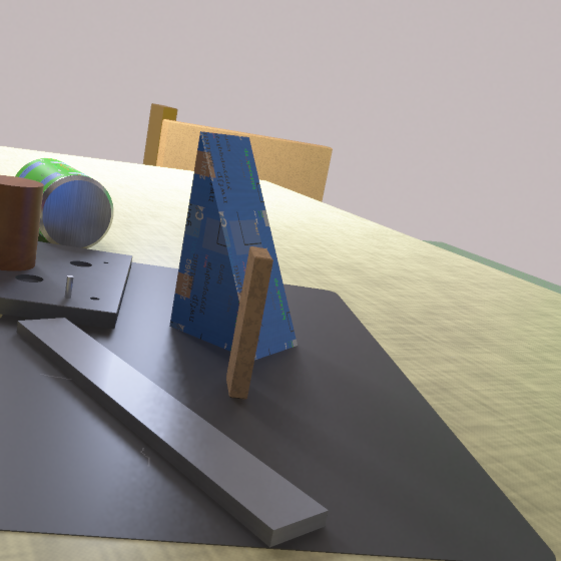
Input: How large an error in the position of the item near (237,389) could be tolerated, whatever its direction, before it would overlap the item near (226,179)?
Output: 40 mm
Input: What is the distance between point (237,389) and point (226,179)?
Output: 162 mm
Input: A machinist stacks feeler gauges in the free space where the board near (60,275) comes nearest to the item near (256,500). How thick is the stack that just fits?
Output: 13 mm
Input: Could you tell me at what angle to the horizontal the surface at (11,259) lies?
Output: 90°
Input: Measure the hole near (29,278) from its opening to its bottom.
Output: 3 mm
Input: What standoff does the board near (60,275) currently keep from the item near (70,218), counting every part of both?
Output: 18 mm
